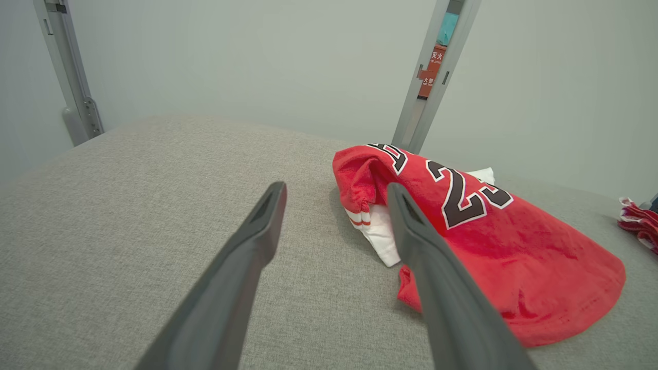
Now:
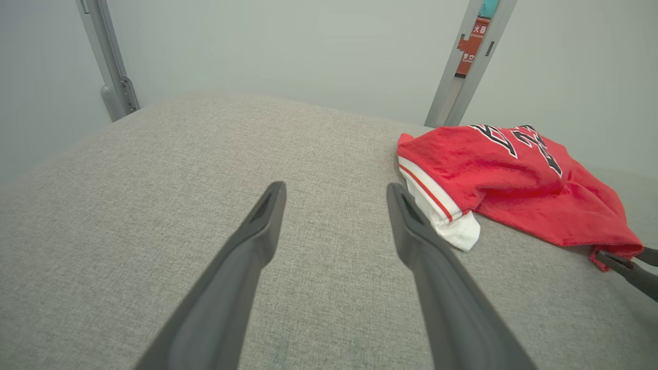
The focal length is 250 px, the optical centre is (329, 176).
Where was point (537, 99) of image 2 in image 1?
[489, 121]
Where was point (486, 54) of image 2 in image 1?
[443, 83]
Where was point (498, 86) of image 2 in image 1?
[455, 110]
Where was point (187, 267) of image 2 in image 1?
[145, 296]
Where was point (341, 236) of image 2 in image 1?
[300, 258]
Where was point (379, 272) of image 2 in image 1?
[335, 292]
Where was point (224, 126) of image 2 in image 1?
[190, 151]
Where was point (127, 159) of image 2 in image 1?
[87, 187]
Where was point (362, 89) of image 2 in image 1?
[331, 112]
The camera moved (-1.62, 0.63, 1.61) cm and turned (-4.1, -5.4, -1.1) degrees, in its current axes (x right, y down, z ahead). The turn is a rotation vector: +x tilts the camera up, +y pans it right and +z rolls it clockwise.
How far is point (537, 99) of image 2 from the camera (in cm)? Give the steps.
In image 1: (489, 121)
Lens distortion: too large to triangulate
Depth by eye ~ 65.5 cm
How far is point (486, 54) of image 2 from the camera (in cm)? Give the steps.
In image 1: (443, 83)
Lens distortion: small
Corrected for the turn = (443, 83) rotated by (4.1, 5.4, 1.1) degrees = (479, 59)
Disparity in x = 479 - 486 = -7 px, too small to triangulate
Depth by eye ~ 61.8 cm
